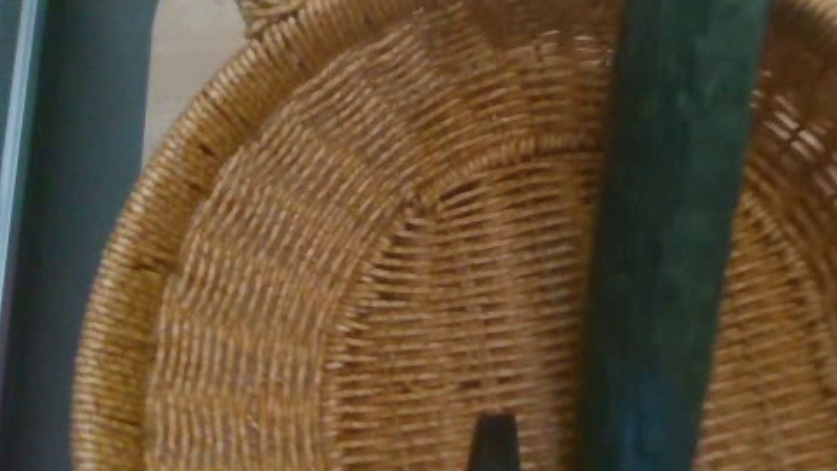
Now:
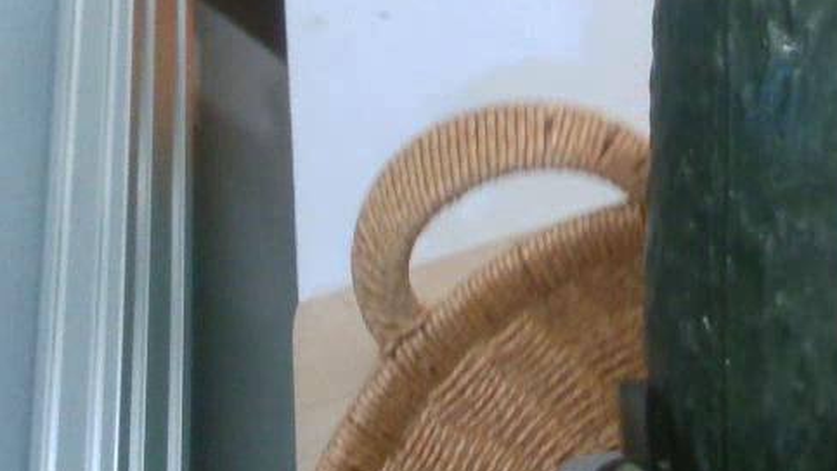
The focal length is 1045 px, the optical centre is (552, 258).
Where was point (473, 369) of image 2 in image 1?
[344, 74]
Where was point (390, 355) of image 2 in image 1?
[257, 36]
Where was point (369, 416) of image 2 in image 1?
[227, 95]
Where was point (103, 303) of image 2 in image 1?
out of view
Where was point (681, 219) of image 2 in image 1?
moved
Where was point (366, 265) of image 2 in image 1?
out of view
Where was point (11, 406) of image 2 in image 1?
out of view
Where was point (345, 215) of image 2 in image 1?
out of view
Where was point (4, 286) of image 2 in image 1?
out of view
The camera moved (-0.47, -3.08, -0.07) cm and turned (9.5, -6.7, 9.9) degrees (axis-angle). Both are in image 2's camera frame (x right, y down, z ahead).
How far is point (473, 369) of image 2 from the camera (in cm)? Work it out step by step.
Same point in image 1: (344, 74)
Lens distortion: small
Without the rotation = (344, 74) rotated by (-9.5, 6.7, -9.9) degrees = (457, 277)
Disparity in y = 277 − 369 = -92 px
Pixels from centre = 277 − 258 = 19 px
Depth = (focal length × move down − pixels from centre × move ahead) ÷ disparity = (1045 × (-3.08) − 19 × (-0.07)) ÷ (-92) = (-3218.6 − (-1.33)) ÷ (-92) = -3217.27 ÷ (-92) = 35.0 cm
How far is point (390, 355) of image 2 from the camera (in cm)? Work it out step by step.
Same point in image 1: (257, 36)
Lens distortion: small
Without the rotation = (257, 36) rotated by (-9.5, 6.7, -9.9) degrees = (371, 256)
Disparity in y = 256 − 355 = -99 px
Pixels from centre = 256 − 258 = -2 px
Depth = (focal length × move down − pixels from centre × move ahead) ÷ disparity = (1045 × (-3.08) − (-2) × (-0.07)) ÷ (-99) = (-3218.6 − 0.14) ÷ (-99) = -3218.74 ÷ (-99) = 32.5 cm
